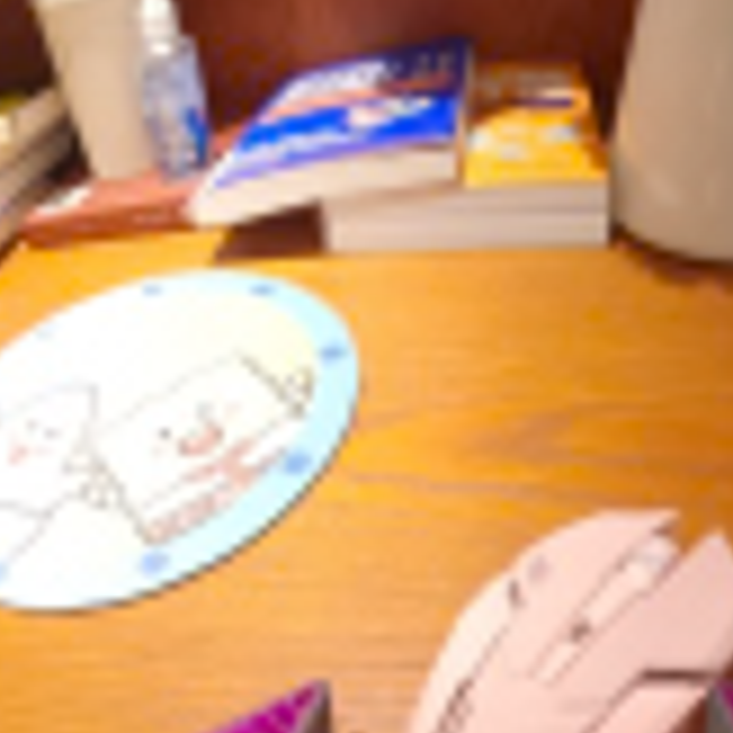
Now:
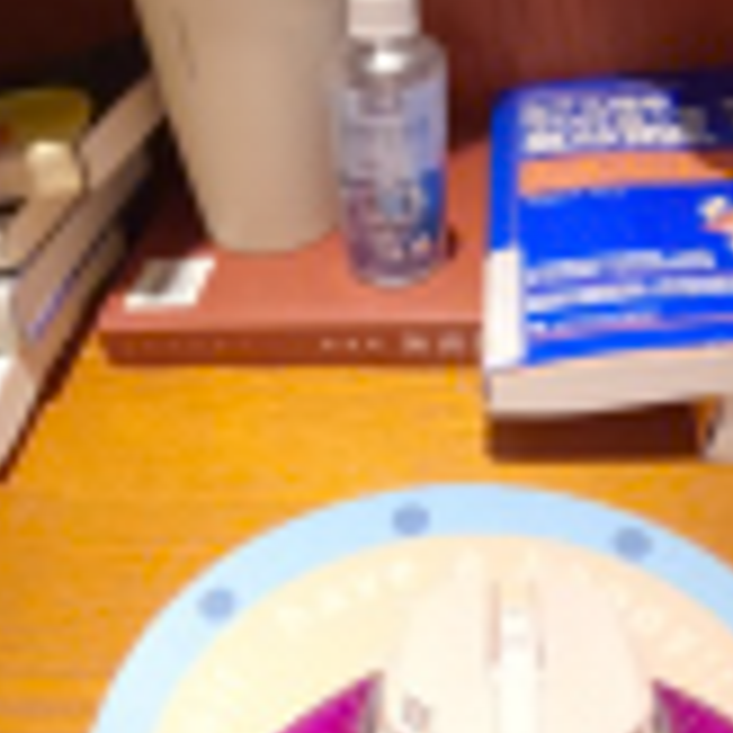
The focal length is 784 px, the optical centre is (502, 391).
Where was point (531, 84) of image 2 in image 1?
[305, 69]
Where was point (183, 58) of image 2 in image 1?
[68, 67]
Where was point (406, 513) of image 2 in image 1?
[151, 288]
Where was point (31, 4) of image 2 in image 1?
[2, 47]
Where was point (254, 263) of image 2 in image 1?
[113, 184]
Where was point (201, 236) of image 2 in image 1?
[88, 174]
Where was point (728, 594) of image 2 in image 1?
[309, 309]
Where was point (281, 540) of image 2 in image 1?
[87, 307]
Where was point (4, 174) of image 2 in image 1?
out of view
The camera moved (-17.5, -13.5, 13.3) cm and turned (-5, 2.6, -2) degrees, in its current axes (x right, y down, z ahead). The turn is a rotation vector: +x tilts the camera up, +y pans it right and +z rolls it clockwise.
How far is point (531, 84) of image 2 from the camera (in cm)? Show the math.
Match in image 1: (305, 69)
Lens distortion: too large to triangulate
Depth by eye ≈ 37.3 cm
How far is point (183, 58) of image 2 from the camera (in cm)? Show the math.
Match in image 1: (68, 67)
Lens distortion: too large to triangulate
Depth by eye ≈ 24.7 cm
